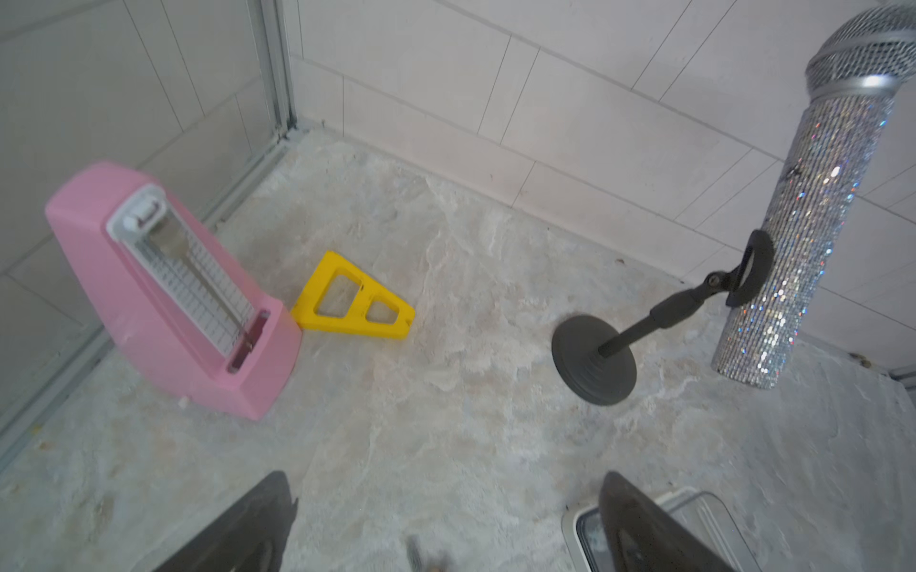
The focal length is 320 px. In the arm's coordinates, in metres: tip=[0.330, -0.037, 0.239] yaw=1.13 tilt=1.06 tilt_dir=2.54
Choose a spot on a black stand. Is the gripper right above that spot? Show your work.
Black stand: at (593, 354)
Where the gripper would land: (374, 505)
Error right in the image ≈ 0.248 m
Error up in the image ≈ 0.151 m
Image right, in the arm's axes = (cos(yaw), sin(yaw)) = (cos(1.13), sin(1.13)) = (0.427, 0.904)
Image up, in the arm's axes = (-sin(yaw), cos(yaw)) = (-0.904, 0.427)
Move = error right · image right + error up · image up = 0.248 · (0.427, 0.904) + 0.151 · (-0.904, 0.427) = (-0.031, 0.289) m
Target = tip + move = (0.330, -0.037) + (-0.031, 0.289) = (0.299, 0.252) m
Distance to move = √((-0.031)² + 0.289²) = 0.291 m
Lined up (within 0.02 m)? 0.291 ≥ 0.02, so no
